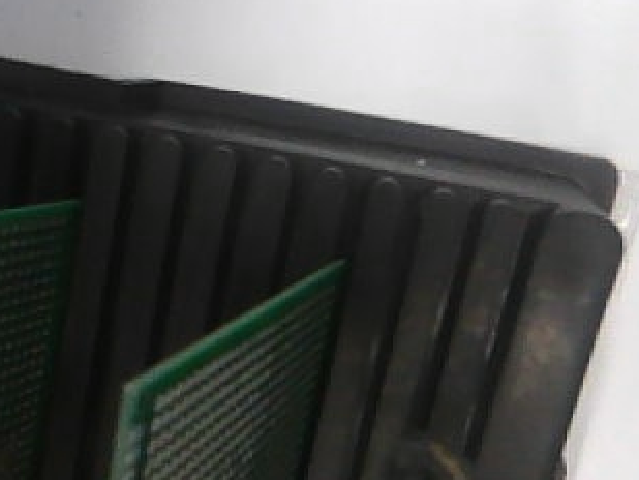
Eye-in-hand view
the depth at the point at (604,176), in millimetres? about 206 mm
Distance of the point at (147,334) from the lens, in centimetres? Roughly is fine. about 18 cm
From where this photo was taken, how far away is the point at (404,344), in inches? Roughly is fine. about 7 in
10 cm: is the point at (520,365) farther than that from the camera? yes
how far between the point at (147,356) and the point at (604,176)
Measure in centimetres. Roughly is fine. about 10 cm
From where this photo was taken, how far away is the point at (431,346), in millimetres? about 176 mm
